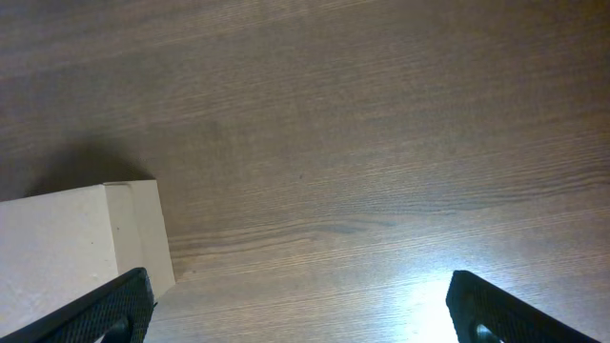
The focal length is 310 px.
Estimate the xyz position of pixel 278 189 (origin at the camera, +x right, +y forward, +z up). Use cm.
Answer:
(-2.9, 38.3, -2.3)

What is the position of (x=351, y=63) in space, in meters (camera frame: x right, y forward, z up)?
(0.060, 0.381, 0.132)

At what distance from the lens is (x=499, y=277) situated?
374 mm

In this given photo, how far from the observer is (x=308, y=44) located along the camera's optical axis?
383 millimetres

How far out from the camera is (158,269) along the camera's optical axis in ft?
1.163

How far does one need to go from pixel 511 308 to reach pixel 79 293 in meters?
0.345

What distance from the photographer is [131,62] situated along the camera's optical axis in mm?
390

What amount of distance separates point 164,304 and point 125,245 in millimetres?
128

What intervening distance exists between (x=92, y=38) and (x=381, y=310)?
50.1cm

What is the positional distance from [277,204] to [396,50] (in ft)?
0.788

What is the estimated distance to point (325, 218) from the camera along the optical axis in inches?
15.02

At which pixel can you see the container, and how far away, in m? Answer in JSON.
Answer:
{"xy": [66, 237], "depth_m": 0.289}

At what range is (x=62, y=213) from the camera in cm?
29.0

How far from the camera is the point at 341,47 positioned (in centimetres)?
38.1

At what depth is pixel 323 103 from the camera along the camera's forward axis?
0.382 metres
